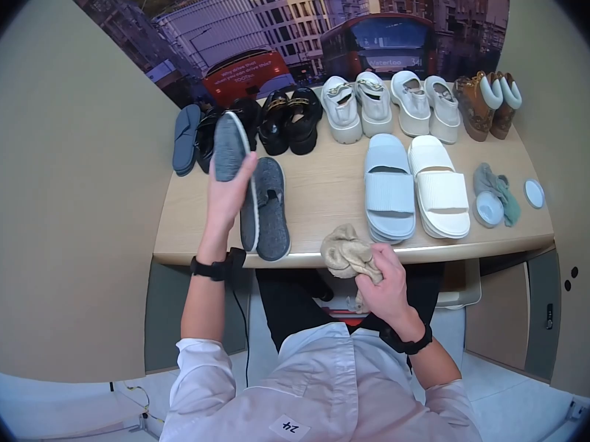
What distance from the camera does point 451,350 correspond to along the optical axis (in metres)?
0.807

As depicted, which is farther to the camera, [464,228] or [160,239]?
[160,239]

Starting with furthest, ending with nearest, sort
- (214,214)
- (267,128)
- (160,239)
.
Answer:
(160,239) → (267,128) → (214,214)

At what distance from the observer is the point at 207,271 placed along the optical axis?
0.349 metres

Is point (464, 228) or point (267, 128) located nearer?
point (464, 228)

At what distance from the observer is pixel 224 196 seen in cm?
35.1

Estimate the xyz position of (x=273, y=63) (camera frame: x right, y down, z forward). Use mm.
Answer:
(-65, -493, 585)

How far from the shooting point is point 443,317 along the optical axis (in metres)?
0.888

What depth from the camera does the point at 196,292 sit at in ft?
1.148

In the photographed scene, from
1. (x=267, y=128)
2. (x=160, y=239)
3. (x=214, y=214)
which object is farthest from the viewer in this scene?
(x=160, y=239)

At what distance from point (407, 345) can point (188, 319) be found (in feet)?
1.308

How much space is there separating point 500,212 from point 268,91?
77.5 cm

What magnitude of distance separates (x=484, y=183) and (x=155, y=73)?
1.008 metres

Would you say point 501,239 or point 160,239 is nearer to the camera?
point 501,239

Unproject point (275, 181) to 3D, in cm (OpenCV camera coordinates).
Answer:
(-4.6, -9.2, 52.1)

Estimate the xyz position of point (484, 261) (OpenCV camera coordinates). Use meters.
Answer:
(0.779, 0.160, 0.683)

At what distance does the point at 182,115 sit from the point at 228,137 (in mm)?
524

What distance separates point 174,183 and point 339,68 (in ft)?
2.152

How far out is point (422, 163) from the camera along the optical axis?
0.430 metres

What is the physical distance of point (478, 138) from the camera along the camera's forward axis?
443mm

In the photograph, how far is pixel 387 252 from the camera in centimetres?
36.0

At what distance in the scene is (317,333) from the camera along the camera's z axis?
535 millimetres

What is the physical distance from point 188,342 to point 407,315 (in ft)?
1.255
